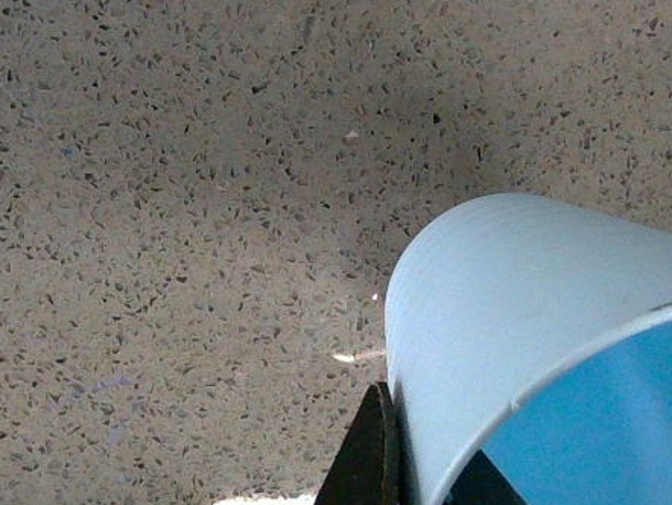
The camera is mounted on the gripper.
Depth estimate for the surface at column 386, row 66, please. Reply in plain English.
The scene depth at the surface at column 386, row 66 is 180 mm.
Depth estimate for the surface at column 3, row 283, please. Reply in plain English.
The scene depth at the surface at column 3, row 283 is 167 mm.
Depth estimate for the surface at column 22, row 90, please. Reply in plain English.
The scene depth at the surface at column 22, row 90 is 164 mm.
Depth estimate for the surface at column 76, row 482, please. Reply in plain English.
The scene depth at the surface at column 76, row 482 is 173 mm.
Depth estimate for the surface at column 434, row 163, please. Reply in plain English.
The scene depth at the surface at column 434, row 163 is 184 mm.
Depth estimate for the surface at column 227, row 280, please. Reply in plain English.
The scene depth at the surface at column 227, row 280 is 176 mm.
